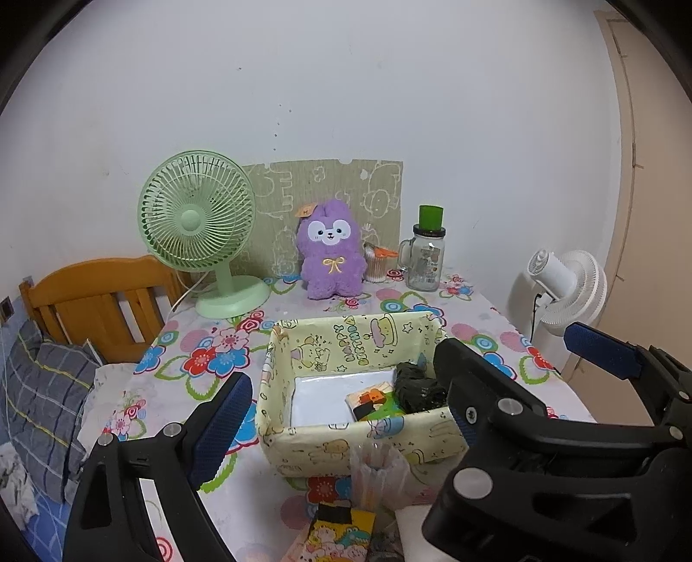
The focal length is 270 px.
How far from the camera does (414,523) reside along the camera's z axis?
15.9 cm

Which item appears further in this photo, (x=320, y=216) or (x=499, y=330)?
(x=320, y=216)

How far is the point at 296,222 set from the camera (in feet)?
1.999

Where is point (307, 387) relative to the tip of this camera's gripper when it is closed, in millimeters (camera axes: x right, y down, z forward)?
(-53, 75, 199)

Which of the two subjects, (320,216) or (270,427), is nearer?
(270,427)

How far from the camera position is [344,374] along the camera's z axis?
0.341 meters

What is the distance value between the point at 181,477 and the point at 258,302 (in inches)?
19.91

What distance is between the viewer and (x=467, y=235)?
686 millimetres

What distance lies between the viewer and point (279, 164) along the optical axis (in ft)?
1.758

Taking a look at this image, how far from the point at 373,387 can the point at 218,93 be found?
677 millimetres

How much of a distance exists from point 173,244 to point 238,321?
0.193 m

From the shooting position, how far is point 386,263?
1.989 feet

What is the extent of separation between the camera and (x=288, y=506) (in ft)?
0.643

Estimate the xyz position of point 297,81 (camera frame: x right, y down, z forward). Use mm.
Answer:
(-114, -495, 438)

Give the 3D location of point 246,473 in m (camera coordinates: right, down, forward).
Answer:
(-0.108, 0.182, 0.225)

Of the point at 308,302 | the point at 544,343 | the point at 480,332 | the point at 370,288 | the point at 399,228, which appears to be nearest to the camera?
the point at 480,332

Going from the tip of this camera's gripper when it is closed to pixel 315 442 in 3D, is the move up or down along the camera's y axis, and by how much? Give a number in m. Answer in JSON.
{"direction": "down", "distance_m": 0.070}

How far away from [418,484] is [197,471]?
235 millimetres

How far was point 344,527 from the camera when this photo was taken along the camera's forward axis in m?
0.160

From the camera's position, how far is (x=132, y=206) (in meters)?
0.491

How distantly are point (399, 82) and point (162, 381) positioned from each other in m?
0.778

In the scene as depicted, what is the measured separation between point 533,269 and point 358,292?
21.07 inches

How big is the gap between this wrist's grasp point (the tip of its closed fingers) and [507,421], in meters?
0.088

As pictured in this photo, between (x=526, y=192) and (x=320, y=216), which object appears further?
(x=526, y=192)

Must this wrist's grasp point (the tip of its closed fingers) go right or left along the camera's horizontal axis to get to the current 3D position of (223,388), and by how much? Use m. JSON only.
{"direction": "left", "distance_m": 0.051}

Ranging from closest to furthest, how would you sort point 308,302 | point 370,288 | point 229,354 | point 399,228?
point 229,354 < point 308,302 < point 370,288 < point 399,228

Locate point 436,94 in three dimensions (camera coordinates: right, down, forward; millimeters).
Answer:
(218, -513, 484)
